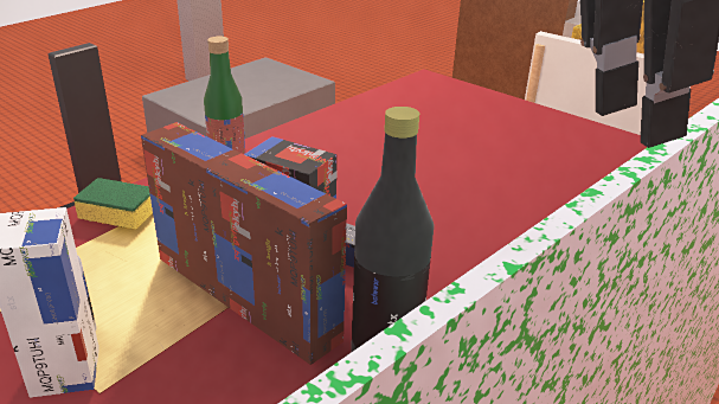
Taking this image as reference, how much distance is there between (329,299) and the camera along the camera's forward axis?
738mm

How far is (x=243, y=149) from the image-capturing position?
110.0 centimetres

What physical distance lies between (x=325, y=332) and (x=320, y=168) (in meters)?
0.194

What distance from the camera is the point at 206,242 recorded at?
814 mm

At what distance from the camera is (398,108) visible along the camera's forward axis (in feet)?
2.049

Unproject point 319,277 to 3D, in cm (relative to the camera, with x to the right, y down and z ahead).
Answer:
(-4.2, 7.9, 70.8)

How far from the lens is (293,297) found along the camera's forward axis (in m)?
0.731

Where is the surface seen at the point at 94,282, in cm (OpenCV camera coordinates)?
(-34.9, 10.6, 87.2)

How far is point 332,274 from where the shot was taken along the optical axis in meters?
0.724

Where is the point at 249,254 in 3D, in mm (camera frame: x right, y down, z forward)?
(-124, 58, 758)

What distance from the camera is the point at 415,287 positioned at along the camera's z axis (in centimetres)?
67.4

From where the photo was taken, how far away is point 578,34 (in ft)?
8.828

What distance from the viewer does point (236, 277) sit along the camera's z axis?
2.617ft

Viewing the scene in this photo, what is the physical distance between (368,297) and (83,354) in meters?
0.302
